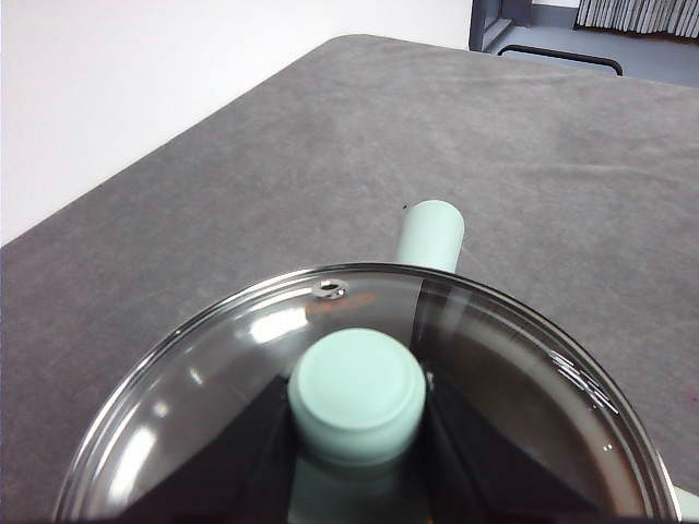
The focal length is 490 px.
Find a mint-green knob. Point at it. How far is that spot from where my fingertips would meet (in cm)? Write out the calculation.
Where the fingertips would meet: at (361, 381), depth ≈ 12.3 cm
Mint-green knob: at (357, 382), depth ≈ 10.7 cm
Ahead = object depth − fingertip depth = 10.7 − 12.3 = -1.6 cm
Right of the fingertips ≈ -0.1 cm
Down from the fingertips ≈ -0.4 cm
Distance = √(ahead² + right² + down²) = √((-1.6)² + (-0.1)² + (-0.4)²) = 1.7 cm
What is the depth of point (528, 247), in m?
0.410
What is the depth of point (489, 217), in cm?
44.1
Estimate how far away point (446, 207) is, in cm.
25.5
